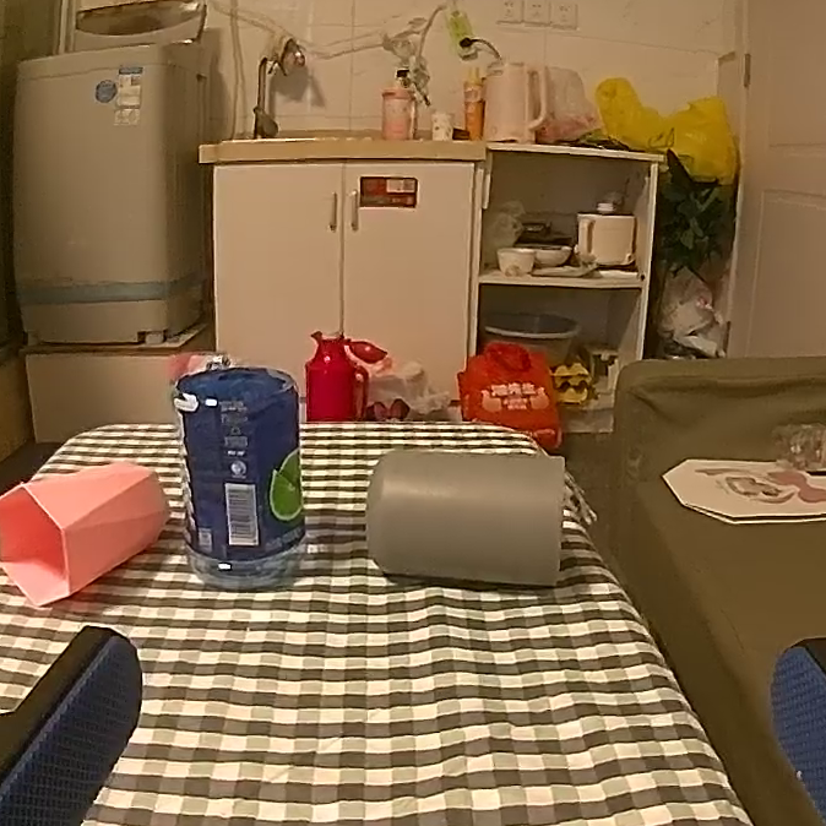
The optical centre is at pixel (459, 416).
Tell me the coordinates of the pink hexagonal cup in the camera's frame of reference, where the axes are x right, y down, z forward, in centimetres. (-19.9, 5.7, 35.2)
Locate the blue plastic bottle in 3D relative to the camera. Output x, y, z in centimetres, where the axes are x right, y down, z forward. (-11.0, 0.0, 36.7)
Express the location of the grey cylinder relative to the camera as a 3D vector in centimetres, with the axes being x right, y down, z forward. (-0.9, 5.1, 39.2)
